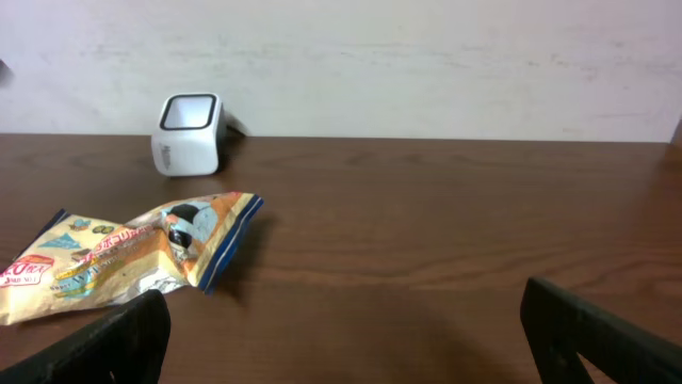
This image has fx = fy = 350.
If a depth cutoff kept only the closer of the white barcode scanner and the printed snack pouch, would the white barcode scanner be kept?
no
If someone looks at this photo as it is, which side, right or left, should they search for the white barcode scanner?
left
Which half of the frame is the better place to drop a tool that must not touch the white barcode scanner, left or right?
right
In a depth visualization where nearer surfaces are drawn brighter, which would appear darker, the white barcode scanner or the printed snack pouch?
the white barcode scanner
